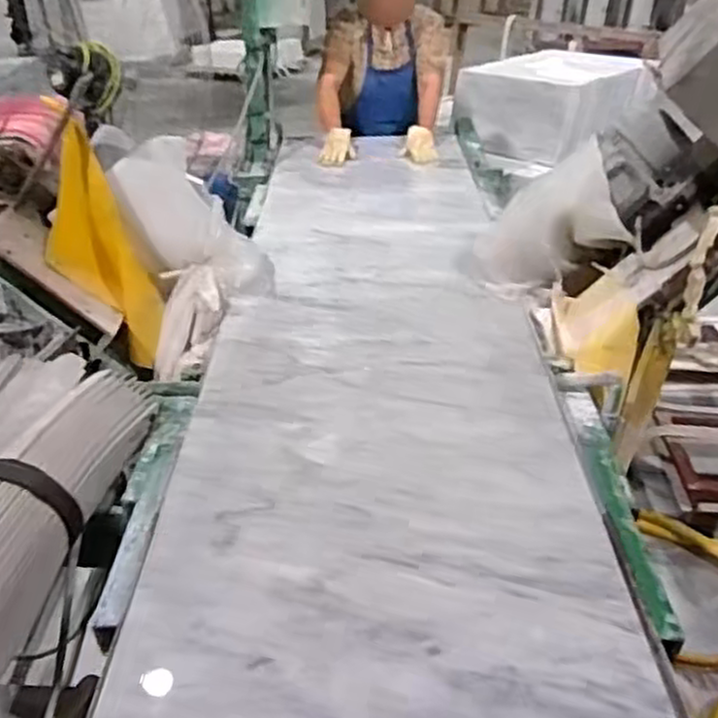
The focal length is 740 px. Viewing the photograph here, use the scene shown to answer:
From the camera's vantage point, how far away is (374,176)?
2317 millimetres

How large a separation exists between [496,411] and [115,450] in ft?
2.061

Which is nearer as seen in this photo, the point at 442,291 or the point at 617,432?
the point at 617,432

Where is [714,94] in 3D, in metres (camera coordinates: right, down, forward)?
(0.543, -0.393, 1.280)

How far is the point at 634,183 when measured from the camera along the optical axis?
1478mm

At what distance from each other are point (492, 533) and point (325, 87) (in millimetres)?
1918

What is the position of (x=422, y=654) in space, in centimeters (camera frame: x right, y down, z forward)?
(7.0, 32.3, 77.8)

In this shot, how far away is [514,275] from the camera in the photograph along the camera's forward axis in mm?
1556

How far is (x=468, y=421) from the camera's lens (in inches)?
44.72

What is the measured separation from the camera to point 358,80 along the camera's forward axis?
2522mm

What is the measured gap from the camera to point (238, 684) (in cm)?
73.5

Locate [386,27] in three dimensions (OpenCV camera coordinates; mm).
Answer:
(72, -963, 2432)

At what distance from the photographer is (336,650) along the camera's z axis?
0.785 meters

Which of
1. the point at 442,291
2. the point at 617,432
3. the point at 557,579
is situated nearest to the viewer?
the point at 557,579

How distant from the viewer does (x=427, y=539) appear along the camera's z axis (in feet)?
3.133

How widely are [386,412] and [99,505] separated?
503mm

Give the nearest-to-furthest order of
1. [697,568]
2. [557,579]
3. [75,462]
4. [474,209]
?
[557,579] < [75,462] < [697,568] < [474,209]

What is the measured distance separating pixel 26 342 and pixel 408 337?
1196 millimetres

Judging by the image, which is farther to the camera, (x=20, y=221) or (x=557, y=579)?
(x=20, y=221)

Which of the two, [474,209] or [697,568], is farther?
[474,209]

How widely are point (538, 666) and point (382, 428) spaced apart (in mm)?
447

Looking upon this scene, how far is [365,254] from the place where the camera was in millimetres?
1896

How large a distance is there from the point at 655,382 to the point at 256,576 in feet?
3.000
